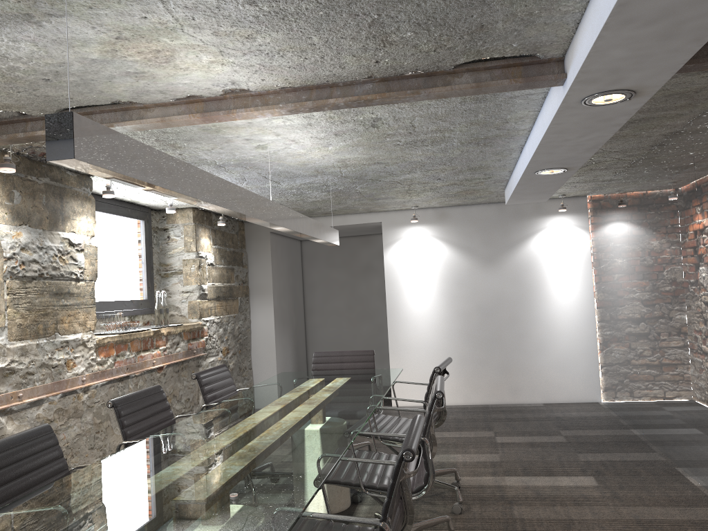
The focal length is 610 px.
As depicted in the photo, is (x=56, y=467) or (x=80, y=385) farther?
(x=80, y=385)

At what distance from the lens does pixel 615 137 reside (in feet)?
12.5

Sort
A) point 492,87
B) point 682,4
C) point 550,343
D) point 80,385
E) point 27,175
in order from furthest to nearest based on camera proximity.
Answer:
point 550,343 > point 80,385 > point 27,175 > point 492,87 > point 682,4

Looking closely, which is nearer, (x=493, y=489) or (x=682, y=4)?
(x=682, y=4)

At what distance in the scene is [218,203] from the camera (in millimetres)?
2289

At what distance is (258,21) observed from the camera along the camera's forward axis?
194cm

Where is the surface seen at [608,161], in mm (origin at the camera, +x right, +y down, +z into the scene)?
(1904, -780, 4595)

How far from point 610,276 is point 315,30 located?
4.47 meters

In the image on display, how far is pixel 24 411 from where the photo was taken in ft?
11.1

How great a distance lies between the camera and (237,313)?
6.63 m

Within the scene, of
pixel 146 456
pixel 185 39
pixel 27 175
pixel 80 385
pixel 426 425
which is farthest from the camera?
pixel 80 385

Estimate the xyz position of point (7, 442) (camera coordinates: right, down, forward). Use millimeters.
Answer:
(-1205, 614, 2130)

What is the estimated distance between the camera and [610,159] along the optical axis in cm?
451

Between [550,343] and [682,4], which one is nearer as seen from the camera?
[682,4]

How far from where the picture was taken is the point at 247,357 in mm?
6865

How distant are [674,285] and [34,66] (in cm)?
375

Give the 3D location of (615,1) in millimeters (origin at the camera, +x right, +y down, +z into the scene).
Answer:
(698, -707, 1640)

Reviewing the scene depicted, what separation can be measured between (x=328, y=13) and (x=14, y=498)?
1898 millimetres

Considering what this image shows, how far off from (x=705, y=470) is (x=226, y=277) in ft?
14.8

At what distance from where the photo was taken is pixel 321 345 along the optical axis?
27.1 feet

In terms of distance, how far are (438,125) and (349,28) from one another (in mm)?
1364

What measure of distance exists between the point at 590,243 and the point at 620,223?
126 cm

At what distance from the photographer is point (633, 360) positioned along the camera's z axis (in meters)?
5.02
